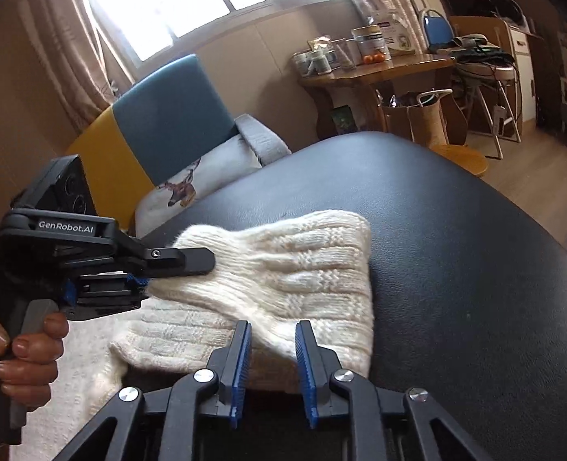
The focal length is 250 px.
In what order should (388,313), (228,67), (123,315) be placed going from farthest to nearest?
(228,67)
(123,315)
(388,313)

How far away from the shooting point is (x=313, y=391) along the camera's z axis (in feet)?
0.216

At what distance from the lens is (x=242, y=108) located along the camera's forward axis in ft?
3.492

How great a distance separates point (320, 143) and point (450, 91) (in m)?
0.615

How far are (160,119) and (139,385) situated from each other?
0.882 metres

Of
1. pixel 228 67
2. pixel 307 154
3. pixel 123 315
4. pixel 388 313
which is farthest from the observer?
pixel 228 67

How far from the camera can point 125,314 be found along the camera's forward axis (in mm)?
242

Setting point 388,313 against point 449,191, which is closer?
point 388,313

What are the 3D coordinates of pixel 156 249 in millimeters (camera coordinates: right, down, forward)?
(-76, 10, 136)

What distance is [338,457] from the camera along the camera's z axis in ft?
0.291

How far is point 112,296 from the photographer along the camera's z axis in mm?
146

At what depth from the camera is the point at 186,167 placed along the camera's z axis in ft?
2.591

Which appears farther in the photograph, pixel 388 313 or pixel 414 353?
pixel 388 313

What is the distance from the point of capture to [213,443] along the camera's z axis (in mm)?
115

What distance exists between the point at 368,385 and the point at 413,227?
0.513 feet

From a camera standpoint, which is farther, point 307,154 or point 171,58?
point 171,58

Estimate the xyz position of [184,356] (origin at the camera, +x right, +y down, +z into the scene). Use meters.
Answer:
(-0.078, 0.098, 0.168)

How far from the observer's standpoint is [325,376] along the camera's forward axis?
72 mm

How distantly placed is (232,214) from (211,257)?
170mm

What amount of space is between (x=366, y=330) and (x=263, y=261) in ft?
0.256

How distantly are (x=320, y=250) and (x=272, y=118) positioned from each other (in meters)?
1.110

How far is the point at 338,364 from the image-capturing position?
0.263ft

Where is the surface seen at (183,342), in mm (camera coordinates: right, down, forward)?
(-83, 92, 180)
